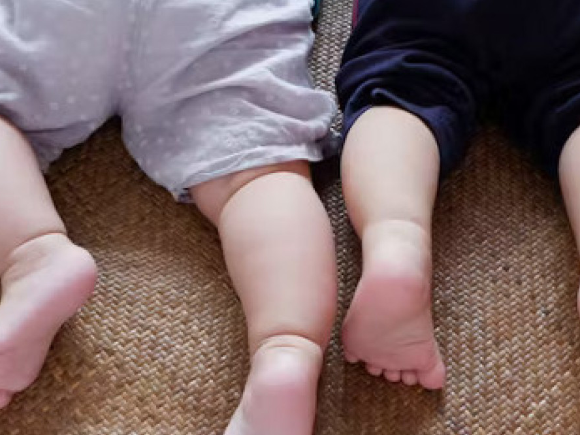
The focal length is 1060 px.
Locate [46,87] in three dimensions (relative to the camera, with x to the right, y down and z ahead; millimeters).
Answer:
(-230, -123, 1001)

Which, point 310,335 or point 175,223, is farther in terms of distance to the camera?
point 175,223

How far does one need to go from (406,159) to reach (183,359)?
0.91 ft

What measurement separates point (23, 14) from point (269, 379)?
42 centimetres

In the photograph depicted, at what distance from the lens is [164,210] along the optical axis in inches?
42.4

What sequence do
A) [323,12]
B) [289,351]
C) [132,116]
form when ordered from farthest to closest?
1. [323,12]
2. [132,116]
3. [289,351]

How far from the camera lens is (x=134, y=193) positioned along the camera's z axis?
1.09 m

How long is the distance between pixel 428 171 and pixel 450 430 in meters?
0.24

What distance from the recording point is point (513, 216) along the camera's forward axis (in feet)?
3.54

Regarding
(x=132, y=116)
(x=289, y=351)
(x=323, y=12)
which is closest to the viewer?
(x=289, y=351)

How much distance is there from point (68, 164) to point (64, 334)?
8.0 inches

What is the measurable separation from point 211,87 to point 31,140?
192mm

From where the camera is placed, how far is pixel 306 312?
90cm

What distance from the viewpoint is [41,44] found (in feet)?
3.23

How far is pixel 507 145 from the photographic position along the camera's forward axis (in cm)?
113

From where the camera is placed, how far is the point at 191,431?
934mm

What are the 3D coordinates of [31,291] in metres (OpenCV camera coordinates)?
(-0.22, 0.06, 0.91)

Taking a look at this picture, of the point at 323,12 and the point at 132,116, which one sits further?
the point at 323,12

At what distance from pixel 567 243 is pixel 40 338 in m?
0.52

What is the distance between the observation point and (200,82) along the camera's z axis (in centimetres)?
101

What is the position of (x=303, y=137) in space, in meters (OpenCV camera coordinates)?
(0.01, -0.08, 1.01)

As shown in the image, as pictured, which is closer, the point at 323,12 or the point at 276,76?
the point at 276,76

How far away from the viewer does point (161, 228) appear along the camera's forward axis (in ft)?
3.49
